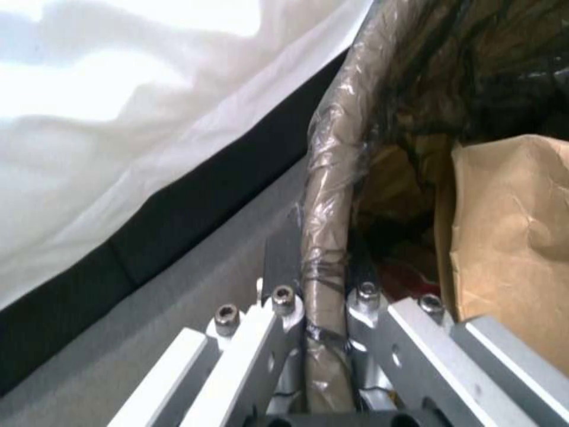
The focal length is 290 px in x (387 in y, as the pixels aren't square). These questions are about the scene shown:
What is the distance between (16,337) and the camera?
304mm

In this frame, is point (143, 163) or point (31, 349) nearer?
point (143, 163)

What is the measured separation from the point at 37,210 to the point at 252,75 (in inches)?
8.11

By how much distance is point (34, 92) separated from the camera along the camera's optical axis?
0.190m

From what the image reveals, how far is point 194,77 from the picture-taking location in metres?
0.257

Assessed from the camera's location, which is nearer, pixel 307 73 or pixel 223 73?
pixel 223 73

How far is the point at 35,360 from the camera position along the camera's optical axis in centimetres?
32.9

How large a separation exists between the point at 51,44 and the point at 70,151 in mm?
58

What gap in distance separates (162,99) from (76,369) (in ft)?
0.896

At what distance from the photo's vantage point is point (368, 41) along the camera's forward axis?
126 mm

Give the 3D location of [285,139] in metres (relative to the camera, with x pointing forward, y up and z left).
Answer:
(0.451, 0.089, -0.003)

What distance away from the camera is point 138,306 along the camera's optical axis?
37.7cm

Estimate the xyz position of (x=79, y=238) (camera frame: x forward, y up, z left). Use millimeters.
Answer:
(264, -16, 189)

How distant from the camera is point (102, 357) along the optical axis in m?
0.349

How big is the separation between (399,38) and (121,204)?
0.866ft

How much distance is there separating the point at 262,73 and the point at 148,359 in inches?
11.74

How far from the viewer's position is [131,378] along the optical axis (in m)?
0.358

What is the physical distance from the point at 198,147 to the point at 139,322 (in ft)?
0.639

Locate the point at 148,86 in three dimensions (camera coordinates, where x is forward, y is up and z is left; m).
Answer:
(0.234, 0.079, 0.110)

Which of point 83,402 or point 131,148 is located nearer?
point 131,148

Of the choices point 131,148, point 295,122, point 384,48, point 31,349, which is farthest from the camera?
point 295,122

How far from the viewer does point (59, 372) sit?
338 millimetres

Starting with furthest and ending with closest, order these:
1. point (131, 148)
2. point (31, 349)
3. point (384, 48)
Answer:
point (31, 349)
point (131, 148)
point (384, 48)
